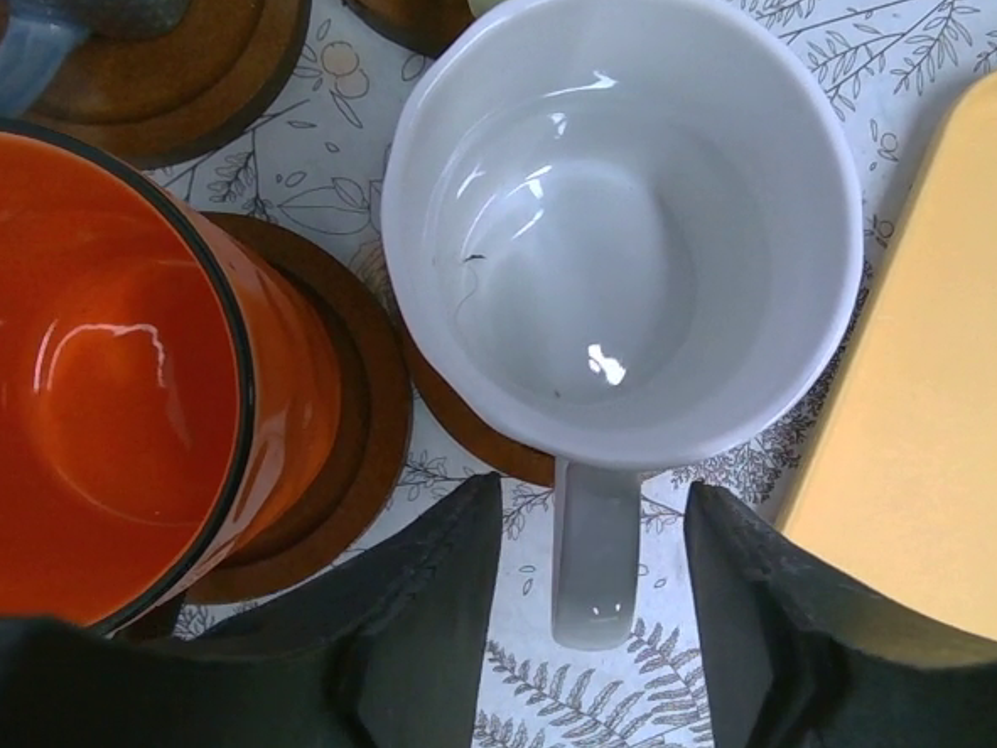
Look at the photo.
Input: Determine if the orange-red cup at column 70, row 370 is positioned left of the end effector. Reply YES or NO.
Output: YES
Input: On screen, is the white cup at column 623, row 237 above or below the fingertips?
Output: above
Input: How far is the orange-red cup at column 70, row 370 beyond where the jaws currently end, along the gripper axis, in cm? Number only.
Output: 4.8
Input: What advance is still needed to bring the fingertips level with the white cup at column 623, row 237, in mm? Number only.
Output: 101
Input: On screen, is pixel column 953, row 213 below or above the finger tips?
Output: above
